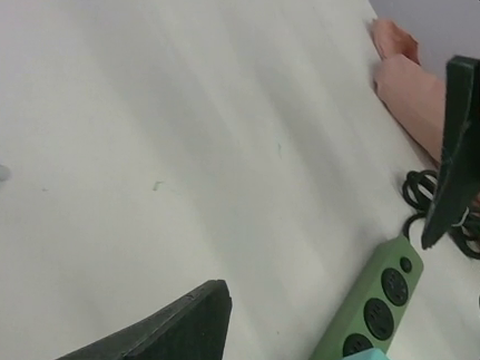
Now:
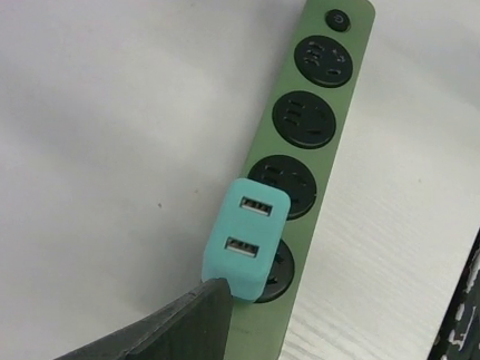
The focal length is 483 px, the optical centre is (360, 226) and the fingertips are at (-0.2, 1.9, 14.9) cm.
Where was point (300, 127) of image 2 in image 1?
[376, 322]
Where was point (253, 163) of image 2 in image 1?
[347, 334]
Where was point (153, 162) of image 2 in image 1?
[281, 301]
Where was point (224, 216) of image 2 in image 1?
out of view
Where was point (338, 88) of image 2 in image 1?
[398, 307]
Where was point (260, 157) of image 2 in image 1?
[352, 332]
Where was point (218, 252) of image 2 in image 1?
out of view
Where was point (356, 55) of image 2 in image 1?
[410, 290]
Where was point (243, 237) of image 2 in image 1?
out of view
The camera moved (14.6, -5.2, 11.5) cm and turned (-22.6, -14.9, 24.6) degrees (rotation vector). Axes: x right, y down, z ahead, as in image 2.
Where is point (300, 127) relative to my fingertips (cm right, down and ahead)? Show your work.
In image 1: (376, 322)
Lens distortion: small
Without the rotation = (376, 322) rotated by (22.6, 14.9, -24.6) degrees = (503, 89)
Disparity in x = 503 − 300 = 203 px
Pixels from centre = 503 − 360 = 143 px
Depth = (focal length × move right − pixels from centre × move ahead) ÷ disparity = (483 × 14.6 − 143 × 11.5) ÷ 203 = (7051.8 − 1644.5) ÷ 203 = 5407.3 ÷ 203 = 26.6 cm
Right of the camera = (x − centre x) × depth ÷ focal length = (300 − 360) × 26.6 ÷ 483 = -3.3 cm
Down from the camera = (y − centre y) × depth ÷ focal length = (127 − 226) × 26.6 ÷ 483 = -5.5 cm
From the fingertips = (right, down, depth) − fingertips = (-3.3, -5.5, 26.6) − (-0.2, 1.9, 14.9) = (-3.1, -7.4, 11.7) cm
Between the fingers? no
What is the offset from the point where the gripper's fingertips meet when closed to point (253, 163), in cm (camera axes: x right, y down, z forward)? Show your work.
In image 1: (347, 334)
Lens distortion: small
Without the rotation = (347, 334) rotated by (22.6, 14.9, -24.6) degrees = (478, 114)
Disparity in x = 478 − 253 = 225 px
Pixels from centre = 478 − 360 = 118 px
Depth = (focal length × move right − pixels from centre × move ahead) ÷ disparity = (483 × 14.6 − 118 × 11.5) ÷ 225 = (7051.8 − 1357) ÷ 225 = 5694.8 ÷ 225 = 25.3 cm
Right of the camera = (x − centre x) × depth ÷ focal length = (253 − 360) × 25.3 ÷ 483 = -5.6 cm
Down from the camera = (y − centre y) × depth ÷ focal length = (163 − 226) × 25.3 ÷ 483 = -3.3 cm
From the fingertips = (right, down, depth) − fingertips = (-5.6, -3.3, 25.3) − (-0.2, 1.9, 14.9) = (-5.4, -5.2, 10.4) cm
Between the fingers? no
